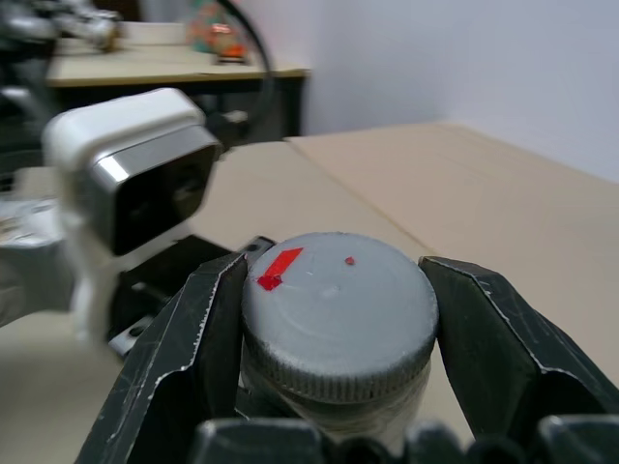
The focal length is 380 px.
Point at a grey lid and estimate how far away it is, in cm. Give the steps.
Pixel: (334, 309)
Edges: (244, 318), (437, 318)
Span in the image = 437 - 244 = 193 px
Physical span ≈ 4.4 cm
Depth = focal length × physical span / span in the image = 380 × 4.4 / 193 = 8.7 cm
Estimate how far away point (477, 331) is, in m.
0.073
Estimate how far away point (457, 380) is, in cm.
8.1
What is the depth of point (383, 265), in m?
0.097
